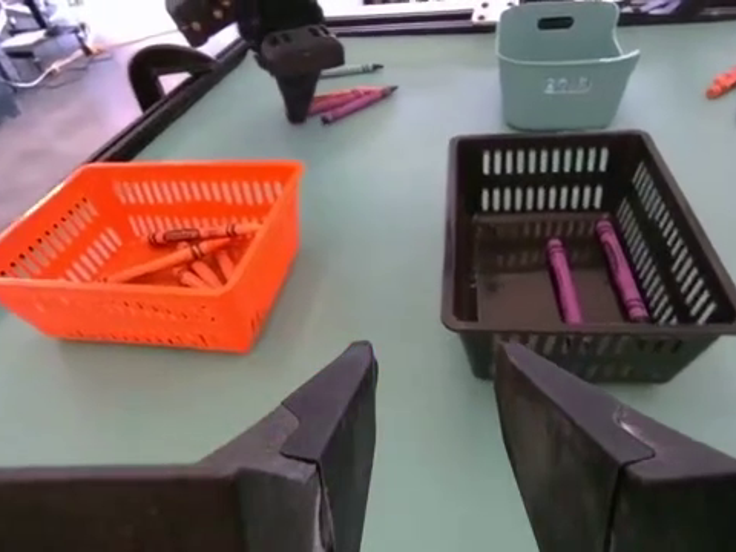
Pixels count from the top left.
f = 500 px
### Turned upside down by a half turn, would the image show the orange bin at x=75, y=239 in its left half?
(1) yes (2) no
2

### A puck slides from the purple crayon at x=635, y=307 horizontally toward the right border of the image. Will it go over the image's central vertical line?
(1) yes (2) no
2

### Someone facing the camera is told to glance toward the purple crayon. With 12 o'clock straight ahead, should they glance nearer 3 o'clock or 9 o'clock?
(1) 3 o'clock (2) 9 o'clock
2

